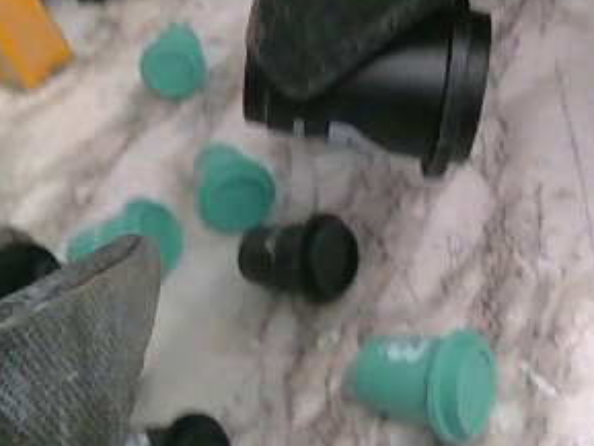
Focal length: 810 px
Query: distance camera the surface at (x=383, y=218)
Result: Looks like 35.6 cm.
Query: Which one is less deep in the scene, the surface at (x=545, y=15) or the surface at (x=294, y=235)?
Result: Should be the surface at (x=294, y=235).
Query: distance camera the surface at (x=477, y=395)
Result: The surface at (x=477, y=395) sits about 26.8 cm away.
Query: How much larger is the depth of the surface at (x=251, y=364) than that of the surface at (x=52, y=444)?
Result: Something like 21.5 cm.
